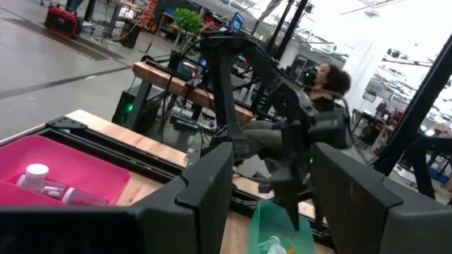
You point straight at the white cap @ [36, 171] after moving 0.34 m to the left and 0.16 m down.
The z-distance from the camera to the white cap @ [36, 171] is 0.39 m.
